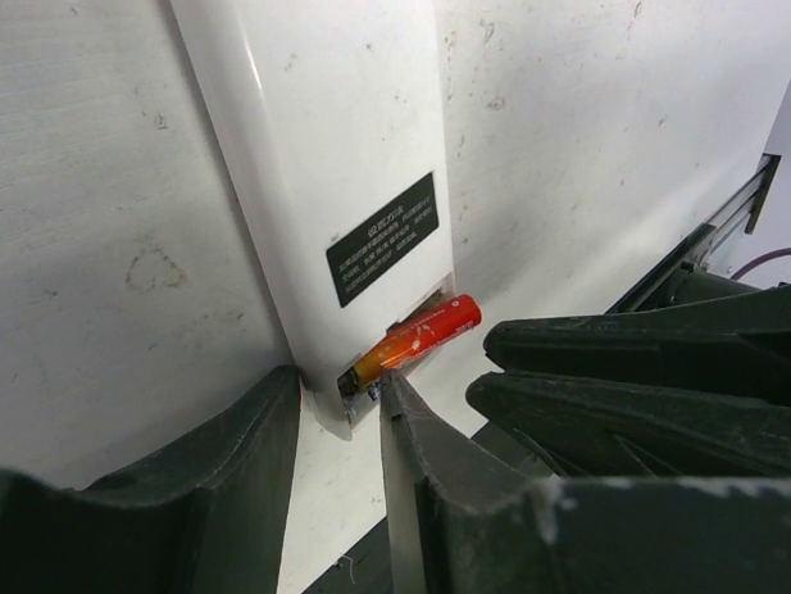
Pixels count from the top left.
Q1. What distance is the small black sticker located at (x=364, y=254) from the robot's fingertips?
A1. 38 mm.

